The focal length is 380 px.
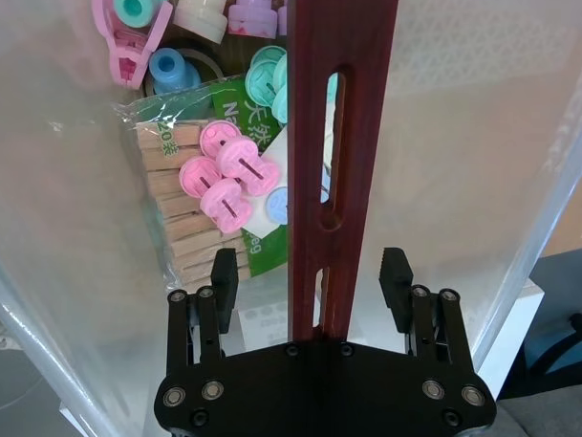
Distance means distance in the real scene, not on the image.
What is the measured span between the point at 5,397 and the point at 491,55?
1305 millimetres

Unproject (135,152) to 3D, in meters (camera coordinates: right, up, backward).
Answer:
(-0.093, 0.039, -0.223)

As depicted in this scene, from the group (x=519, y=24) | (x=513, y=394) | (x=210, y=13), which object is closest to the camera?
(x=210, y=13)

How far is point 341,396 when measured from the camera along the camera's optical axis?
107mm

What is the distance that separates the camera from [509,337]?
430 millimetres

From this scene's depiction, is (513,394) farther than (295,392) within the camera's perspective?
Yes

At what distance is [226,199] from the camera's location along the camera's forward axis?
0.678 ft

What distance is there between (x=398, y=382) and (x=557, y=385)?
1.23m

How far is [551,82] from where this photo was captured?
0.950 ft

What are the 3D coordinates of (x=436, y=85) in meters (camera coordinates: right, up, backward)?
(0.103, 0.094, -0.269)

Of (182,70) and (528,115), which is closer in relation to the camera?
(182,70)

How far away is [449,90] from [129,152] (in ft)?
0.74

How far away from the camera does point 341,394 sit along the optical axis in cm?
10.8

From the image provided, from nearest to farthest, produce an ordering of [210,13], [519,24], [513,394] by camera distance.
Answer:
[210,13] → [519,24] → [513,394]

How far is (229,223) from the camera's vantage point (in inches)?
8.93

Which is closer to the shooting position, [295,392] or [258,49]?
[295,392]

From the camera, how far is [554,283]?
135.2 cm

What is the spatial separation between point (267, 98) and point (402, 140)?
125 millimetres

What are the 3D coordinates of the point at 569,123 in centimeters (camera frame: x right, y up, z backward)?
(23.2, 7.9, -31.6)

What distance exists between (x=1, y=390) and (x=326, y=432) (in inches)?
49.11

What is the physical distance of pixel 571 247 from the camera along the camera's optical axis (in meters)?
0.42

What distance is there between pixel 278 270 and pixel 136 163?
0.13 m

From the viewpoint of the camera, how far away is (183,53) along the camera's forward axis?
0.20m
